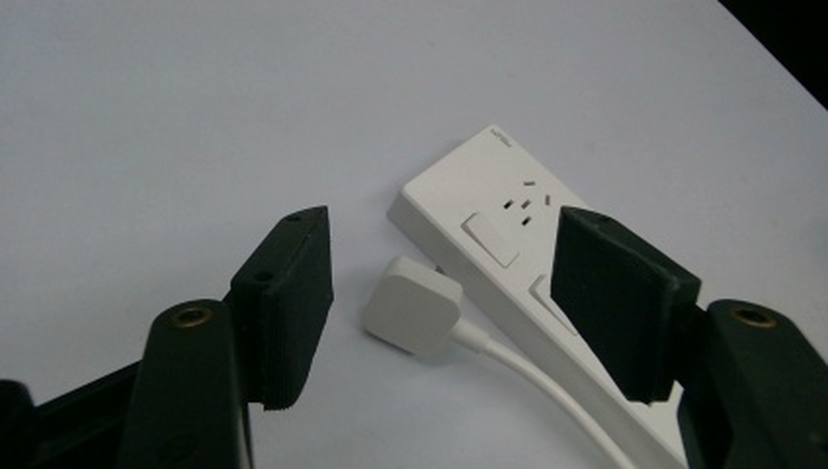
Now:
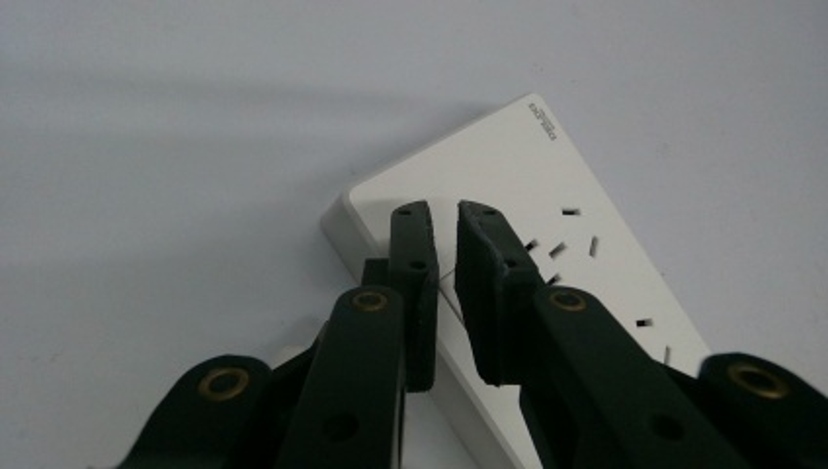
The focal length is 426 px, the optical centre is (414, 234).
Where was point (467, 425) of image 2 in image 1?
[495, 305]
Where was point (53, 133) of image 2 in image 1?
[244, 188]
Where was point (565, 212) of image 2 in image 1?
[525, 184]
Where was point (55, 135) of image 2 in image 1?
[245, 188]
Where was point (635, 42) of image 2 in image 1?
[555, 85]
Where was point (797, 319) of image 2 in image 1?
[717, 242]
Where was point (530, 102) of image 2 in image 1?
[491, 129]
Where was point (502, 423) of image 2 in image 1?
[513, 292]
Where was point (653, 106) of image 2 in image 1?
[576, 122]
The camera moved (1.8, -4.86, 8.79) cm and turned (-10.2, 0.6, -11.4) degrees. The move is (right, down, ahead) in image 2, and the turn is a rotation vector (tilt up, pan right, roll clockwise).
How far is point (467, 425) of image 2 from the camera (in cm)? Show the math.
Same point in image 1: (495, 305)
Lens distortion: small
With the camera's turn undone = (495, 305) rotated by (10.2, -0.6, 11.4) degrees = (481, 243)
Disparity in y = 243 − 425 = -182 px
Pixels from centre = 243 − 234 = 9 px
Depth = (focal length × move down − pixels from centre × move ahead) ÷ disparity = (426 × (-4.86) − 9 × 8.79) ÷ (-182) = (-2070.36 − 79.11) ÷ (-182) = -2149.47 ÷ (-182) = 11.8 cm
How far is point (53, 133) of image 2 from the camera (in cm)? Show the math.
Same point in image 1: (244, 188)
Lens distortion: small
With the camera's turn undone = (244, 188) rotated by (10.2, -0.6, 11.4) degrees = (252, 74)
Disparity in x = 252 − 53 = 199 px
Pixels from centre = 252 − 414 = -162 px
Depth = (focal length × move right − pixels from centre × move ahead) ÷ disparity = (426 × 1.8 − (-162) × 8.79) ÷ 199 = (766.8 − (-1423.98)) ÷ 199 = 2190.78 ÷ 199 = 11.0 cm
